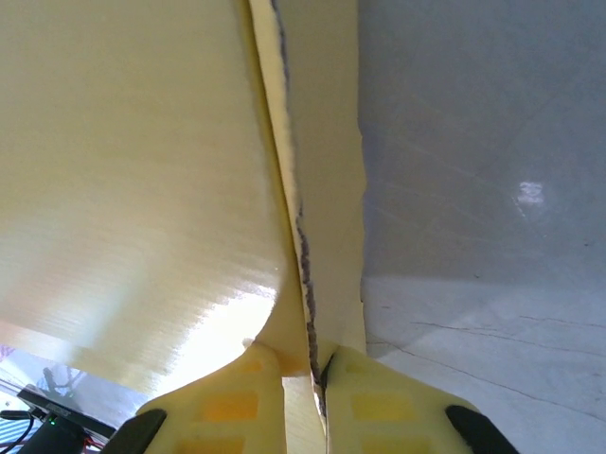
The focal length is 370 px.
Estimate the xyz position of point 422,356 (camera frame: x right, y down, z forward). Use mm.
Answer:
(39, 40, 117)

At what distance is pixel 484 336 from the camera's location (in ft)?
0.332

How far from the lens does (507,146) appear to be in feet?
0.225

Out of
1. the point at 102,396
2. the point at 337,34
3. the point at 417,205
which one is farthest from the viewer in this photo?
the point at 102,396

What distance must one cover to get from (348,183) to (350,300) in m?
0.032

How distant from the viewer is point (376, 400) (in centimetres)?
7.0

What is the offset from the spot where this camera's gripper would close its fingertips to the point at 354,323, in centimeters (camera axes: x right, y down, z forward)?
(1.4, -0.9, 0.7)

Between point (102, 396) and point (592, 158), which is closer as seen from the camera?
point (592, 158)

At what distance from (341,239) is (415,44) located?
1.59 inches

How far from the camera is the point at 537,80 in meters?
0.060

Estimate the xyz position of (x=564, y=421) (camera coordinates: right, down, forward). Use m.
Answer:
(0.079, 0.058, 0.110)

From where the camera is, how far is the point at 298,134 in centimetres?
6.3

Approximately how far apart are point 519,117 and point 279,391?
0.066m

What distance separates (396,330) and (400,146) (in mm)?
62

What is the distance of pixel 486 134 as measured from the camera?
0.225 ft

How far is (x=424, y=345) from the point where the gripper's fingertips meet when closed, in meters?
0.042

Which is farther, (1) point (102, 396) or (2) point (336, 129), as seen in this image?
(1) point (102, 396)

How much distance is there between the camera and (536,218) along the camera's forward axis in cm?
7.5

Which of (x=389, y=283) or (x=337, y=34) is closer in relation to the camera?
(x=337, y=34)

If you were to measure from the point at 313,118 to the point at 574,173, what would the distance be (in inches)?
1.90

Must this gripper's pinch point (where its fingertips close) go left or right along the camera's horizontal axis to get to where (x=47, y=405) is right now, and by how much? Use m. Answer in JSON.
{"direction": "left", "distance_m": 0.318}

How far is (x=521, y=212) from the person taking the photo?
75mm

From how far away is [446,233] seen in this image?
0.086 metres

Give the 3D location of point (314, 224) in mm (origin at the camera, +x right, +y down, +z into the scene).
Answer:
(3, -1, 72)

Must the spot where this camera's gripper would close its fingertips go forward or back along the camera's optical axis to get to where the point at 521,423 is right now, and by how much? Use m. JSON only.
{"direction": "forward", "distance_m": 0.026}

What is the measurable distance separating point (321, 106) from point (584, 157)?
4.7 centimetres

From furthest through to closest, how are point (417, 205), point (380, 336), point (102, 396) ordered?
point (102, 396), point (380, 336), point (417, 205)
